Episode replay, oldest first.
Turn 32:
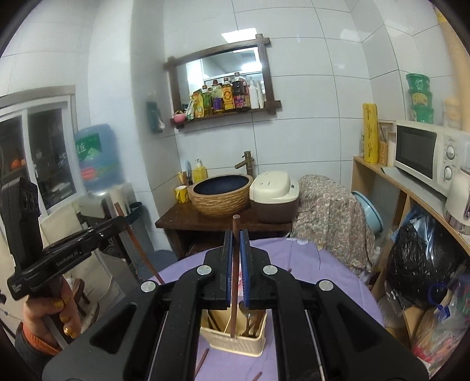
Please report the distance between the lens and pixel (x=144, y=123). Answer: about 936 millimeters
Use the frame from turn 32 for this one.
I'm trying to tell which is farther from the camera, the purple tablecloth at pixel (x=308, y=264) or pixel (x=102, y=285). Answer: pixel (x=102, y=285)
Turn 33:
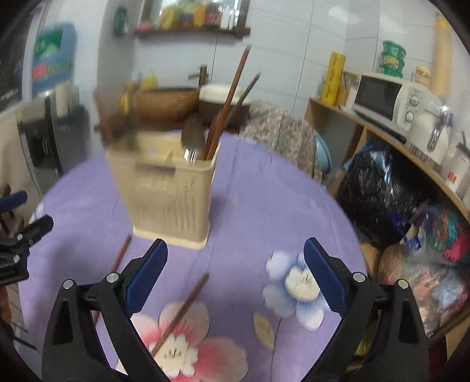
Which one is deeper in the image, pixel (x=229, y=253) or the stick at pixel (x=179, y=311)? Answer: pixel (x=229, y=253)
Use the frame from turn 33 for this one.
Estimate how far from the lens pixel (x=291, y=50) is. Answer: about 884 millimeters
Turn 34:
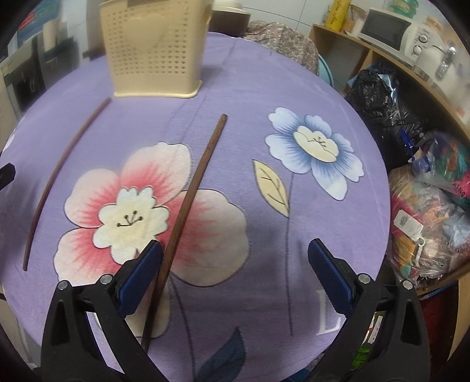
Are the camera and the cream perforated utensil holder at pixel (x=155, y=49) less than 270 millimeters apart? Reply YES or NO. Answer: YES
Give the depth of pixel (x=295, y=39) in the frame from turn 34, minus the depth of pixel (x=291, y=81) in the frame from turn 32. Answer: -417 millimeters
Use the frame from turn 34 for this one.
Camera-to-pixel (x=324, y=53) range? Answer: about 890 millimeters
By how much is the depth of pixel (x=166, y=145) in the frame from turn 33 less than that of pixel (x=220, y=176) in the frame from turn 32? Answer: 960 millimeters
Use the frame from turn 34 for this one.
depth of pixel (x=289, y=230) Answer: about 136 millimeters
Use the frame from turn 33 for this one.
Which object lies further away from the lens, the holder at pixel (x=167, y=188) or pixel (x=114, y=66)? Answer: pixel (x=114, y=66)
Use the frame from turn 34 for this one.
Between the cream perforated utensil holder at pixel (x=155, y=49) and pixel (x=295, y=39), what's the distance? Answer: about 721 millimeters
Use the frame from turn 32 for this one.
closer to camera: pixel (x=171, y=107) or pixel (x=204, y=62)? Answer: pixel (x=204, y=62)
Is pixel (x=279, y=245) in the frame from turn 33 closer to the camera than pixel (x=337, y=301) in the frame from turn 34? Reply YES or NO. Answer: NO
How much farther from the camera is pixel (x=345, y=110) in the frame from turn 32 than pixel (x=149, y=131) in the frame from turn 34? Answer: 779 millimeters
